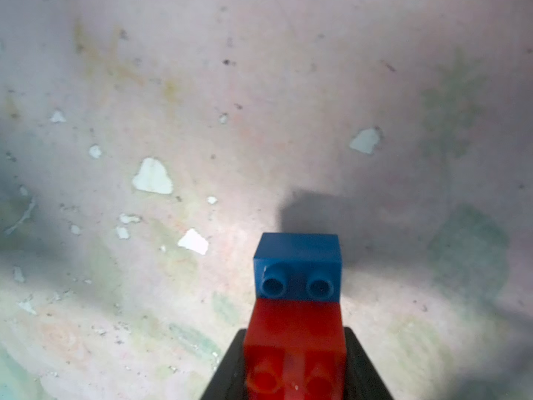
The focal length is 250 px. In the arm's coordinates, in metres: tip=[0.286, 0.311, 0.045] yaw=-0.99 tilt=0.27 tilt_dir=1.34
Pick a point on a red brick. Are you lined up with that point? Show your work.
Red brick: pixel (294, 325)
Spot straight below the gripper: (288, 337)
Error right in the picture ≈ 0.003 m
Error up in the picture ≈ 0.011 m
Picture right, in the arm's axes = (cos(yaw), sin(yaw)) = (cos(-0.99), sin(-0.99)) = (0.549, -0.836)
Picture up, in the arm's axes = (-sin(yaw), cos(yaw)) = (0.836, 0.549)
Move = error right × picture right + error up × picture up = 0.003 × (0.549, -0.836) + 0.011 × (0.836, 0.549) = (0.011, 0.004) m
Target = tip + move = (0.286, 0.311) + (0.011, 0.004) = (0.297, 0.315) m
Distance to move = √(0.011² + 0.004²) = 0.012 m
Lined up (within 0.02 m)? 0.012 < 0.02, so yes
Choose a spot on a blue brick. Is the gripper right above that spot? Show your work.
Blue brick: pixel (298, 258)
Spot straight below the gripper: (288, 337)
Error right in the picture ≈ 0.002 m
Error up in the picture ≈ 0.029 m
Picture right, in the arm's axes = (cos(yaw), sin(yaw)) = (cos(-0.99), sin(-0.99)) = (0.549, -0.836)
Picture up, in the arm's axes = (-sin(yaw), cos(yaw)) = (0.836, 0.549)
Move = error right × picture right + error up × picture up = 0.002 × (0.549, -0.836) + 0.029 × (0.836, 0.549) = (0.025, 0.014) m
Target = tip + move = (0.286, 0.311) + (0.025, 0.014) = (0.311, 0.325) m
Distance to move = √(0.025² + 0.014²) = 0.029 m
Lined up (within 0.02 m)? 0.029 ≥ 0.02, so no
